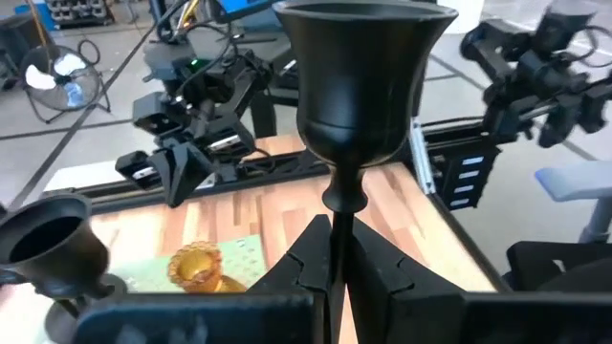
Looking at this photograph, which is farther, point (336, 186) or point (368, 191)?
point (368, 191)

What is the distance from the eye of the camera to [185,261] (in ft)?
0.77

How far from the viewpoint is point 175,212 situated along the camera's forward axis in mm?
606

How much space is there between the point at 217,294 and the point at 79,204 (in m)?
0.28

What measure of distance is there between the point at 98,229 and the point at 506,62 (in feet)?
3.00

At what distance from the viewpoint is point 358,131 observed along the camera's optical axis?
0.244 feet

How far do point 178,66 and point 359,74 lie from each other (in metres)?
0.39

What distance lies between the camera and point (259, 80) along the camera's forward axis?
2.319ft

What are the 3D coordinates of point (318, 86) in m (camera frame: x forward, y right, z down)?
(0.073, 0.002, -0.021)

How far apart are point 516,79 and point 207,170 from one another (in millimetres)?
601

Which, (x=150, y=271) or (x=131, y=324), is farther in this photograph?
(x=150, y=271)

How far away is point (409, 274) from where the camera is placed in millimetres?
65

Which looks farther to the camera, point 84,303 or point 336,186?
point 84,303

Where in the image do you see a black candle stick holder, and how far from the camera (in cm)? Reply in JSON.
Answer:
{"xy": [356, 91], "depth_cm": 7.0}

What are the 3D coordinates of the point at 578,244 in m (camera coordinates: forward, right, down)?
(0.789, 0.693, 0.178)

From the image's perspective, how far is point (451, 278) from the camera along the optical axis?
0.46 metres

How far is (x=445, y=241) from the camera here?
1.686 ft

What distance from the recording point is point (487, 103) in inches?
27.74
